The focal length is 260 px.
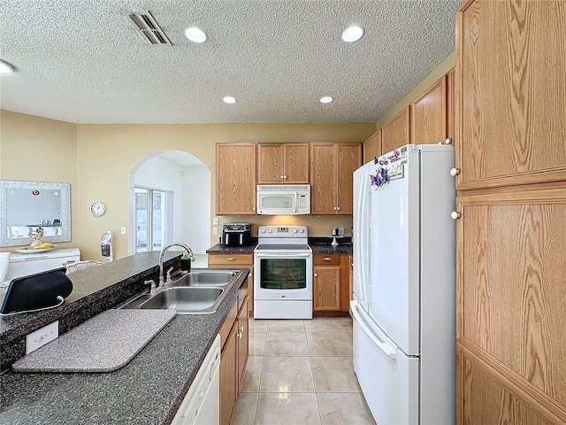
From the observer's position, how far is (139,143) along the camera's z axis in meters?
4.10

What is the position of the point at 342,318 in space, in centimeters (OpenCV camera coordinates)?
(80, 141, 349)

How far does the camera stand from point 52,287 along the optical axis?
1062 mm

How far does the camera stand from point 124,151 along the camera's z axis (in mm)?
4105

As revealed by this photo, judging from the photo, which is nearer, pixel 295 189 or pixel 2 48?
pixel 2 48

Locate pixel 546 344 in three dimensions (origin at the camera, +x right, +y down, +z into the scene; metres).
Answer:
(0.84, 0.42, 0.84)

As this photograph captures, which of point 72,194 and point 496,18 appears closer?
point 496,18

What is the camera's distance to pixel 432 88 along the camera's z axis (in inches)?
74.3

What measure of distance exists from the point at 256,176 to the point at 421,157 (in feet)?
8.66

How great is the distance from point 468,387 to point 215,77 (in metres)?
3.02

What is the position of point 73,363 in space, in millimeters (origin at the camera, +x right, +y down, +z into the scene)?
(-687, 496, 861)

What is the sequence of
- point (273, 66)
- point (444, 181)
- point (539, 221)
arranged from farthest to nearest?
point (273, 66) > point (444, 181) > point (539, 221)

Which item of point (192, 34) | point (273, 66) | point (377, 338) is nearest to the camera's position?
point (377, 338)

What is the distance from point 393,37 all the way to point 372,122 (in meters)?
2.06

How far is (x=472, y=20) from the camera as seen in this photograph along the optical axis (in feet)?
3.71

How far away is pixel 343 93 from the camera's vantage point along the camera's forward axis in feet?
9.82

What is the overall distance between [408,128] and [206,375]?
231 cm

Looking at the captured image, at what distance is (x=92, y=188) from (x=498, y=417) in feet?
16.7

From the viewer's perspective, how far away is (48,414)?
666 millimetres

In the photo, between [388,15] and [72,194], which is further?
[72,194]

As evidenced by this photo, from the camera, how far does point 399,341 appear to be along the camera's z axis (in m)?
1.41

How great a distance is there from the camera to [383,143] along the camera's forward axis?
9.45 feet

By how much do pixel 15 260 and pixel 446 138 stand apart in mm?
4930
